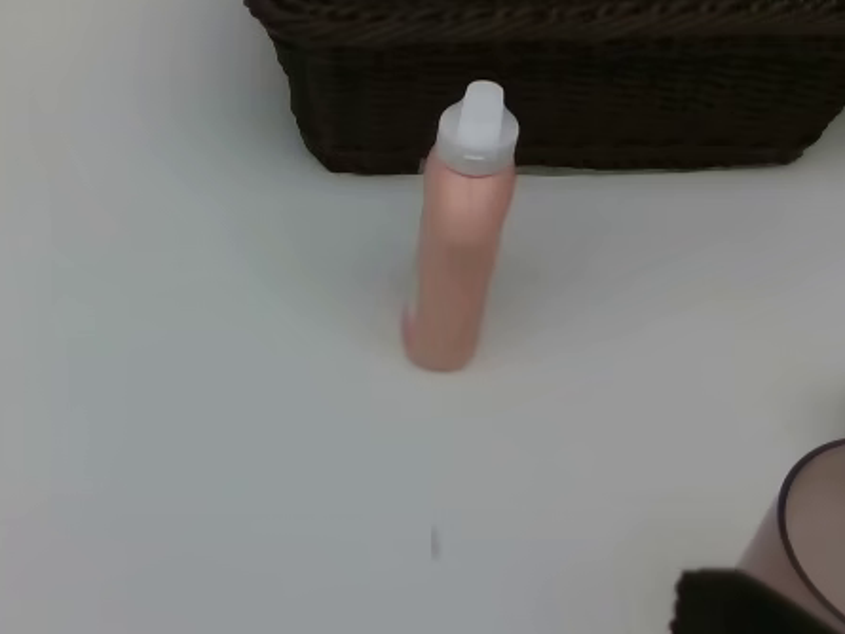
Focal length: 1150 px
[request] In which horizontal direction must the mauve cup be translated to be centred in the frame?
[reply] left
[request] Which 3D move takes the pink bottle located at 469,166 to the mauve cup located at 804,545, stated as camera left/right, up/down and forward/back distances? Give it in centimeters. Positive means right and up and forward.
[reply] [8.0, -11.6, -6.9]
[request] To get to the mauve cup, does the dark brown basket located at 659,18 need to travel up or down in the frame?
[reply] down
